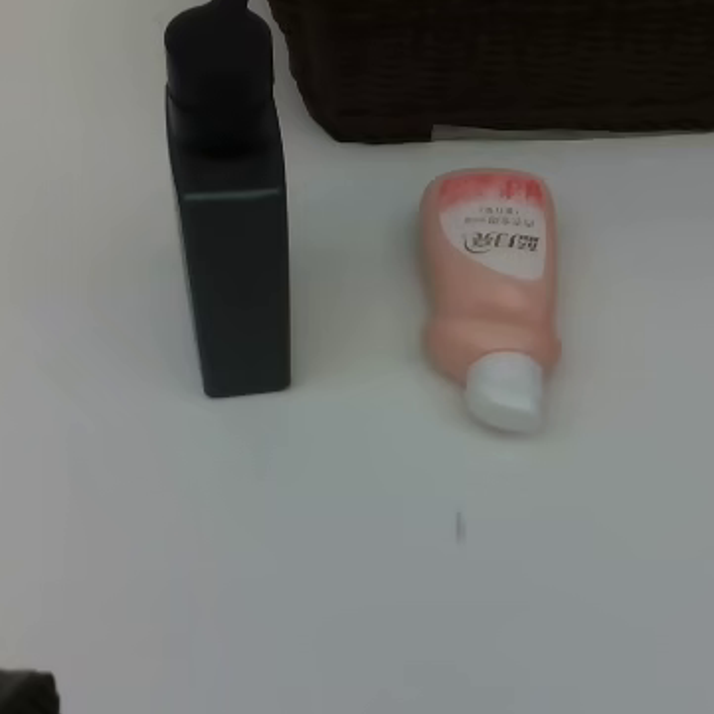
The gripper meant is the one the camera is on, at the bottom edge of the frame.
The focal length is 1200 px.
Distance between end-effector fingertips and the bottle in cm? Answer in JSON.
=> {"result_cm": 27.3}
